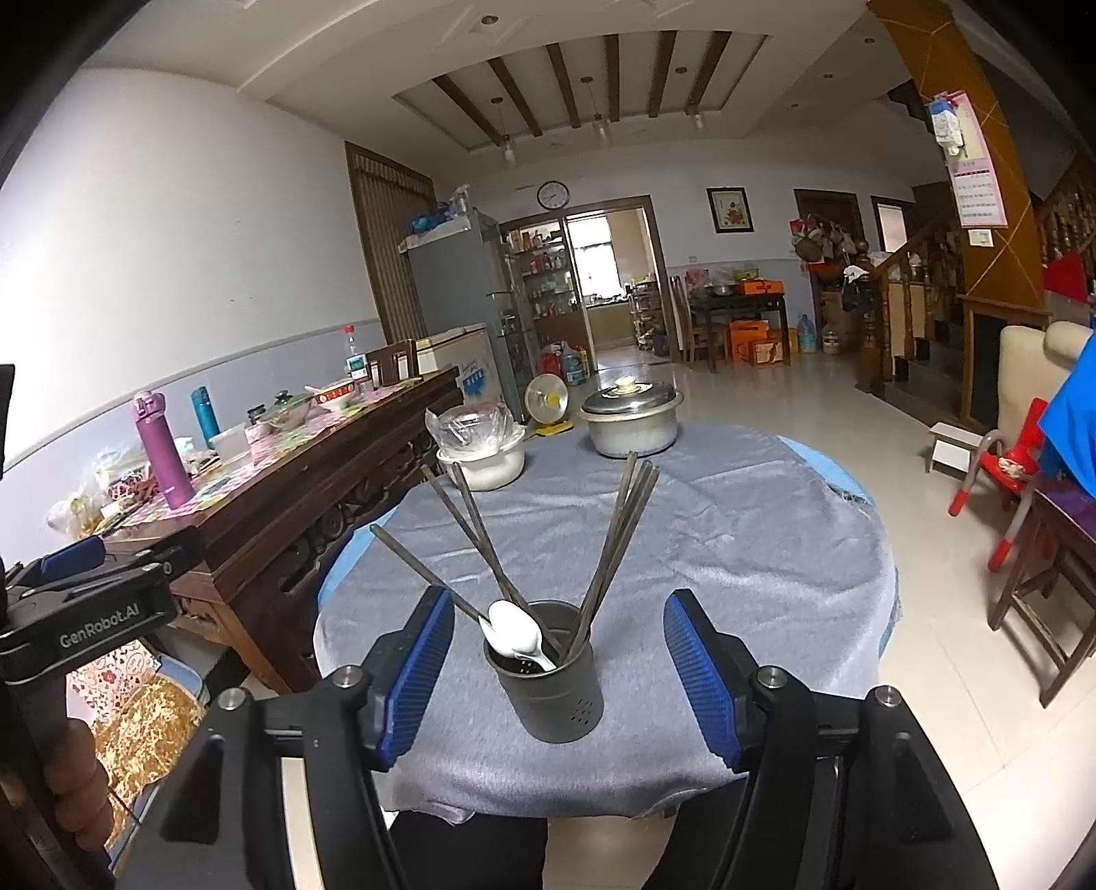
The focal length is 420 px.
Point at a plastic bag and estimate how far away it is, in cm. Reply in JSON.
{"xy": [466, 430], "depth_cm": 76.8}
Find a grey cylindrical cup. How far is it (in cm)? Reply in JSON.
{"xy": [557, 706], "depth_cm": 27.9}
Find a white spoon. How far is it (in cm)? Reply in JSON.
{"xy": [515, 628], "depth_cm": 28.0}
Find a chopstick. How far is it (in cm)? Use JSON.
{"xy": [385, 539], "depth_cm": 29.7}
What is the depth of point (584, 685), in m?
0.29
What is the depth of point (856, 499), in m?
0.50
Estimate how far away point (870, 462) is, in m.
1.70
